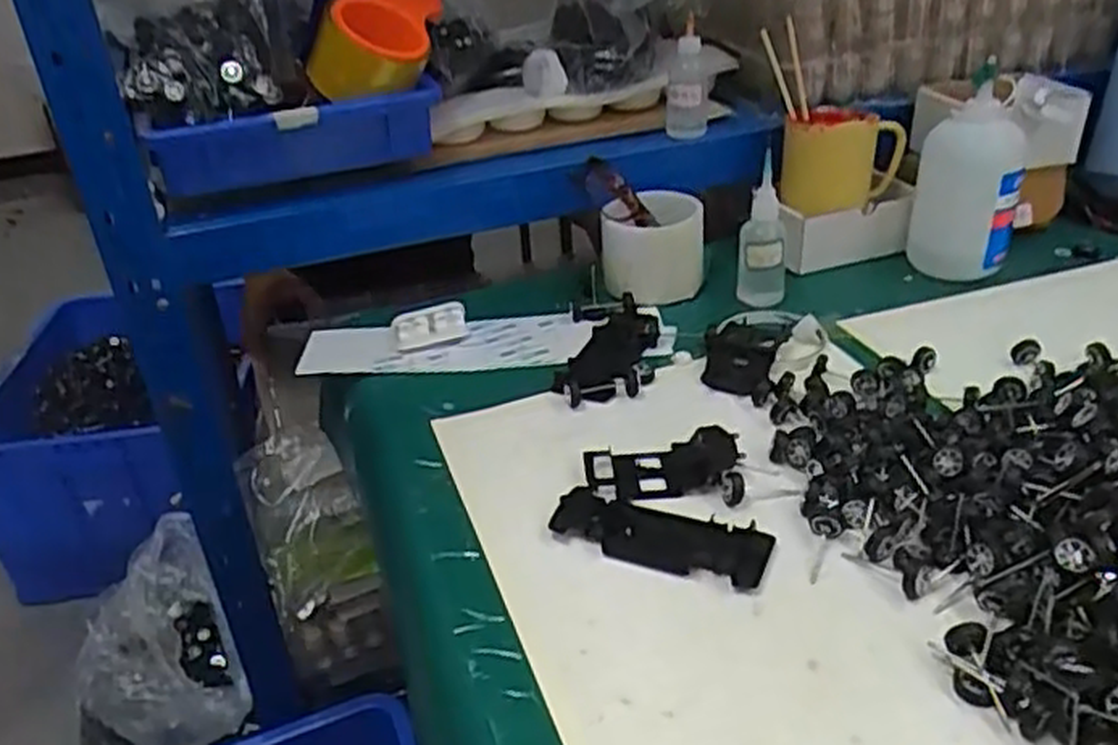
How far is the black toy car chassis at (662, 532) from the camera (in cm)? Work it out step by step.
Edges: (554, 510), (768, 562)
True size ≈ 12.8 cm
Size in pixels = √((768 - 554)² + (562 - 510)²) = 220 px
Focal length ≈ 900 px
Distance = focal length · true size / size in pixels = 900 · 12.8 / 220 = 52.4 cm
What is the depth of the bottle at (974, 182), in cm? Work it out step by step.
Edges: (991, 55), (955, 282)
True size ≈ 19.0 cm
Size in pixels = √((991 - 955)² + (282 - 55)²) = 230 px
Distance = focal length · true size / size in pixels = 900 · 19.0 / 230 = 74.3 cm
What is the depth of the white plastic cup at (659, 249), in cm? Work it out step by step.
Edges: (653, 189), (653, 305)
True size ≈ 10.2 cm
Size in pixels = 305 - 189 = 116 px
Distance = focal length · true size / size in pixels = 900 · 10.2 / 116 = 79.1 cm
